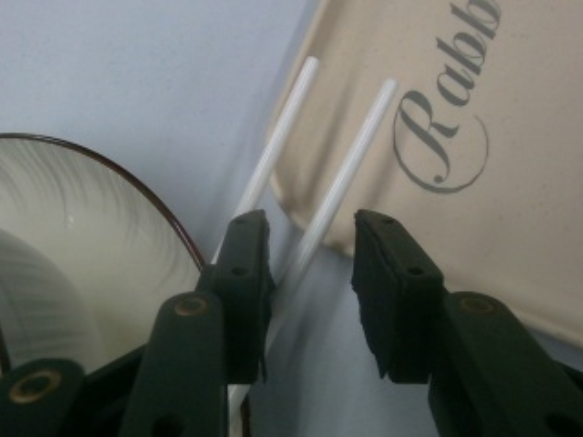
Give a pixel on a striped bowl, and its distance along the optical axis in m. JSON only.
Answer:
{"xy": [61, 246], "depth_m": 0.144}

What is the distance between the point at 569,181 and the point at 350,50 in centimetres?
8.3

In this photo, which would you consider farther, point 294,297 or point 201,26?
point 201,26

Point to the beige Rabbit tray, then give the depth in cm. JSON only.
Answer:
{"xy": [542, 182], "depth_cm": 12.6}

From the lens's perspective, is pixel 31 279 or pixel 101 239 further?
pixel 101 239

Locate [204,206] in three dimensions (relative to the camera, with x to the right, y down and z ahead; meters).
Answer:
(-0.033, -0.004, 0.148)

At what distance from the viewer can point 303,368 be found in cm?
13.2

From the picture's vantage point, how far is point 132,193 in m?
0.119

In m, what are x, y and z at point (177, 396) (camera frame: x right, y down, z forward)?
(-0.014, 0.022, 0.049)

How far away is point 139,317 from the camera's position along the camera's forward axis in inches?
5.36

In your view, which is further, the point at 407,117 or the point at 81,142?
the point at 81,142

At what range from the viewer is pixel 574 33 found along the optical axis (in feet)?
0.433

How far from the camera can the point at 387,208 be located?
5.17 inches

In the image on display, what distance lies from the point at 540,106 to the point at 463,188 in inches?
1.43

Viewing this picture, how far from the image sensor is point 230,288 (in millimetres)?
72

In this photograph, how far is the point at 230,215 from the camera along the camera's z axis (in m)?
0.145

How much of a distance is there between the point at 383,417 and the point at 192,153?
0.115 meters

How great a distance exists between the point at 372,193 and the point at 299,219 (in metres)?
0.026

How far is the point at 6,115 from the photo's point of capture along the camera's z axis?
16.9 cm
